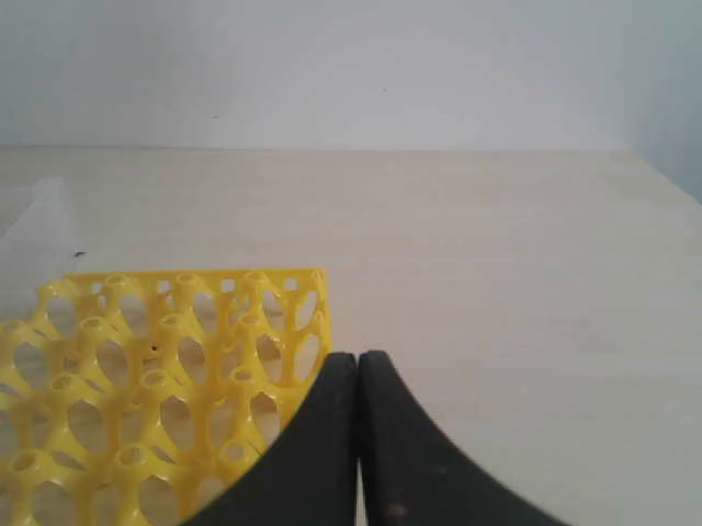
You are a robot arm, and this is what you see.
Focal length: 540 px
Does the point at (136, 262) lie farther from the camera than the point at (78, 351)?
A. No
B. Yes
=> B.
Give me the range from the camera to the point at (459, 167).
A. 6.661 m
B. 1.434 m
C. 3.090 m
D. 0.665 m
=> D.
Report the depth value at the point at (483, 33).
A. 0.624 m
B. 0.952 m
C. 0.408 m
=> A.
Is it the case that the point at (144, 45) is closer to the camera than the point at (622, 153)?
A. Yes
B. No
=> A.
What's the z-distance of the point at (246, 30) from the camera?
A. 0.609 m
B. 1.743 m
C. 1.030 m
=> A.
